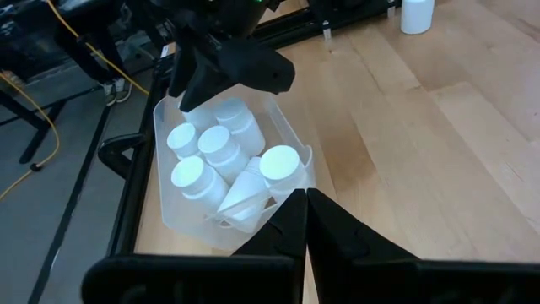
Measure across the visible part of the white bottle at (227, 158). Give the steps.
True span: about 5.7 cm
Opposite edges: (206, 131), (239, 174)
Span in the image = sqrt((239 - 206)^2 + (174 - 131)^2) = 54 px
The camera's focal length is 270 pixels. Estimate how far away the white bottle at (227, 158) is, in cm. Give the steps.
Depth = focal length * true span / span in the image = 270 * 5.7 / 54 = 28.5 cm
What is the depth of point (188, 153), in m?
0.301
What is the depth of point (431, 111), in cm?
31.1
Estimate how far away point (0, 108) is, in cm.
278.0
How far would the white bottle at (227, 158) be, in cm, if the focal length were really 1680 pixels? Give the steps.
Depth = focal length * true span / span in the image = 1680 * 5.7 / 54 = 177.3 cm
